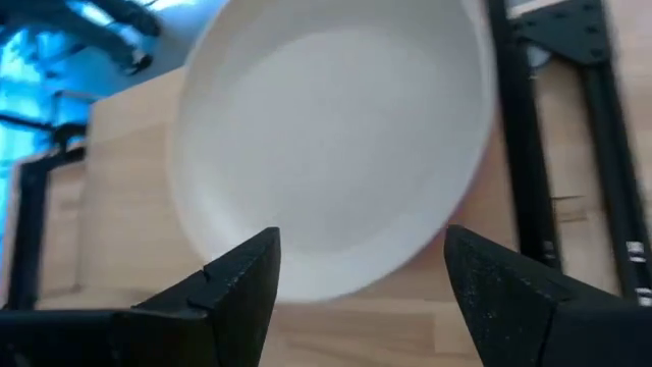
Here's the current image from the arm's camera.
true distance the spot at pixel [10, 58] to the spot at pixel [344, 128]: 142.7 in.
3D distance between the spot at pixel [287, 129] and the spot at pixel [635, 108]: 10.9 in.
camera depth of the spot at pixel [635, 108]: 10.3 in.
farther from viewpoint the spot at pixel [344, 128] vs the spot at pixel [32, 72]: The spot at pixel [32, 72].
